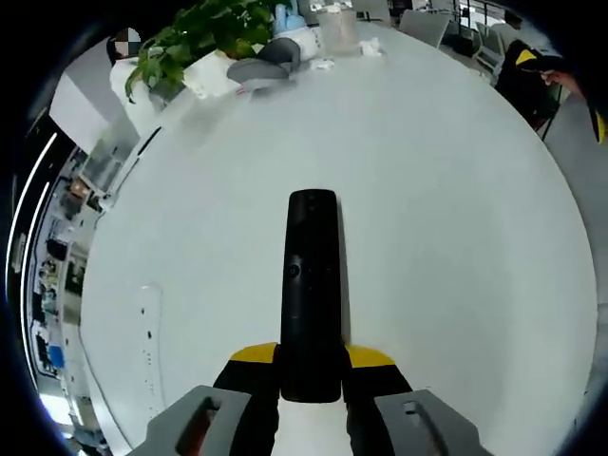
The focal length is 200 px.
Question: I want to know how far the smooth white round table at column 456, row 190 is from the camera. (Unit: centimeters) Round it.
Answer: I'd say 14 centimeters.

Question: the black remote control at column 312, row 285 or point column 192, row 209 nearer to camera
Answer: Going with the black remote control at column 312, row 285.

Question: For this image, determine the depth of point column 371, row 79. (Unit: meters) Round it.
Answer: Looks like 0.23 meters.

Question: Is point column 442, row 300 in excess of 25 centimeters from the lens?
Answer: No

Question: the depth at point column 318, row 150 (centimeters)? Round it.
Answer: Point column 318, row 150 sits about 19 centimeters away.

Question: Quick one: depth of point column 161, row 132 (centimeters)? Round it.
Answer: It's roughly 40 centimeters from the lens.

